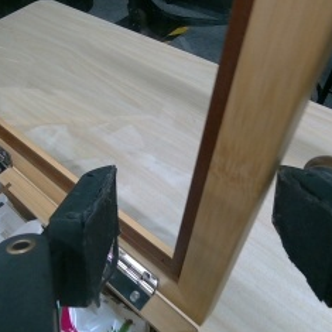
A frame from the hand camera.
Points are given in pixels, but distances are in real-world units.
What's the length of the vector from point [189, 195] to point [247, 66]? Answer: Around 51 millimetres.
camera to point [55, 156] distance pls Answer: Around 317 millimetres.
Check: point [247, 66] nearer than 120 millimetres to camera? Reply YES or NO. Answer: YES.
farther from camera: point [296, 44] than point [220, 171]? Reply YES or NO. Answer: NO.
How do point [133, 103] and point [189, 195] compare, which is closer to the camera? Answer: Point [189, 195].
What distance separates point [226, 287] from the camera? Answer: Around 227 millimetres.
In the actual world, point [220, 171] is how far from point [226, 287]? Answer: Around 159 millimetres.
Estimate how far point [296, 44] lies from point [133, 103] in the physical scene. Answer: Around 302 millimetres.
